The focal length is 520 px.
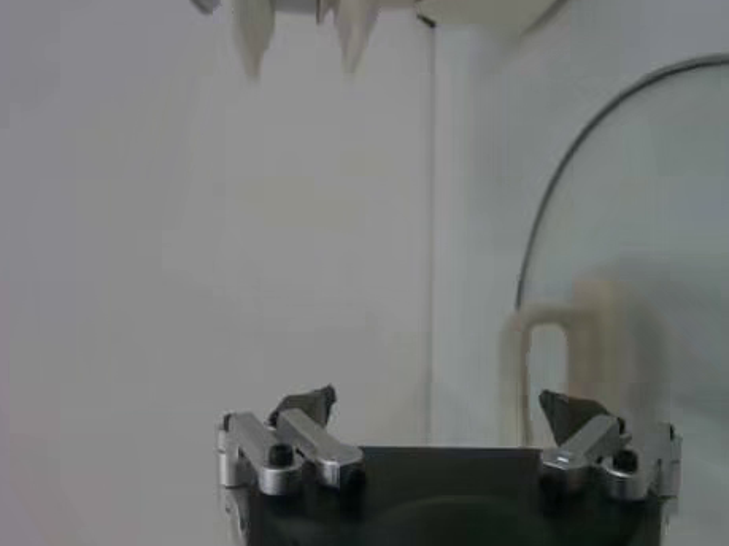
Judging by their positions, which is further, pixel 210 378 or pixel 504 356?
pixel 210 378

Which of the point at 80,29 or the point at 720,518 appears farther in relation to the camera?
the point at 80,29

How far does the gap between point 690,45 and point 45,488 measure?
0.698 metres

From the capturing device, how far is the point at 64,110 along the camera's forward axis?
1.963 ft

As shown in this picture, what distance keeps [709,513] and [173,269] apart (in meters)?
0.545

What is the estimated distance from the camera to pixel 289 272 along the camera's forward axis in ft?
2.006

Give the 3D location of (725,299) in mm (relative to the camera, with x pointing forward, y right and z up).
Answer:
(192, 142, -10)

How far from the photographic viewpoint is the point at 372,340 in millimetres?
617

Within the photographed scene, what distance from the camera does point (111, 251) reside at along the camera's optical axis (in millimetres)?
600

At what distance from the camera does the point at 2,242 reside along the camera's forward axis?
23.38 inches

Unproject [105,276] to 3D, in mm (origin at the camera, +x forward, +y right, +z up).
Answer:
(600, -280, -4)

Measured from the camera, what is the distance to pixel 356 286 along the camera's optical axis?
0.616m

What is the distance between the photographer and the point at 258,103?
2.003 feet

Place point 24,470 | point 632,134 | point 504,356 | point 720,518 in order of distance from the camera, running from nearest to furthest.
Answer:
point 720,518, point 632,134, point 504,356, point 24,470

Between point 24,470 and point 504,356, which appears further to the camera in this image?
point 24,470

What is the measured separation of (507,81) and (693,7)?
193 mm

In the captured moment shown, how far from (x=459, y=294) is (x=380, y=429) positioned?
207mm

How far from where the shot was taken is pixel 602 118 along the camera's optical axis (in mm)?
269

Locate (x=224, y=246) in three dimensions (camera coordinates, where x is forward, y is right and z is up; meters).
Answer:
(0.607, -0.155, 0.030)

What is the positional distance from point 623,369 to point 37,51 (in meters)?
0.658

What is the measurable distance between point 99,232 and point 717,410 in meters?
0.598

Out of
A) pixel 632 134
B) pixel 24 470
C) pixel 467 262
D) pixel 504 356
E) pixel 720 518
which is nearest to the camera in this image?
pixel 720 518

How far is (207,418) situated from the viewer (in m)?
0.605
